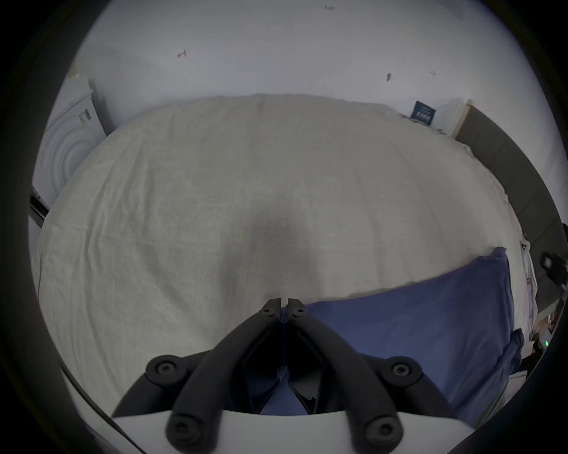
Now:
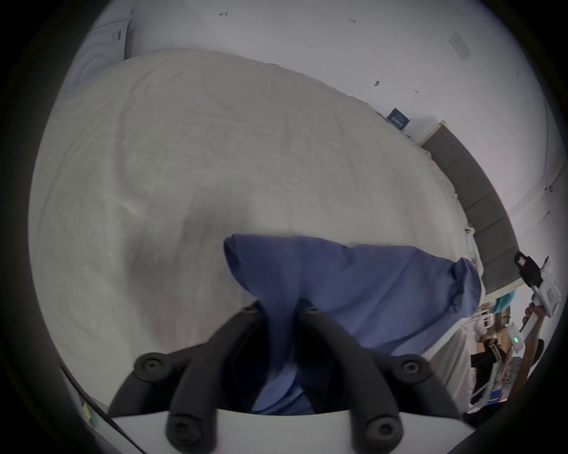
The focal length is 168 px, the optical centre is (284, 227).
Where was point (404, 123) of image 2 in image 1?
[430, 115]
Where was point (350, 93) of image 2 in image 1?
[362, 98]
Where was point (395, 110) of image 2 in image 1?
[418, 103]
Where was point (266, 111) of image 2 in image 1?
[235, 275]
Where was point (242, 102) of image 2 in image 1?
[196, 263]
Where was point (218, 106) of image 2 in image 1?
[165, 290]
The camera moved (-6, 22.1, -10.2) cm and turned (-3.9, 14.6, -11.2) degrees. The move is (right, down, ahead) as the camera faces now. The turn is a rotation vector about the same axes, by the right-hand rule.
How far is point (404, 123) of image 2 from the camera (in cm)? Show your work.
In image 1: (430, 115)
Lens distortion: too large to triangulate
Estimated depth ≈ 86.6 cm
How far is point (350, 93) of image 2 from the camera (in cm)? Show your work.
In image 1: (362, 98)
Lens distortion: too large to triangulate
Estimated depth ≈ 76.3 cm
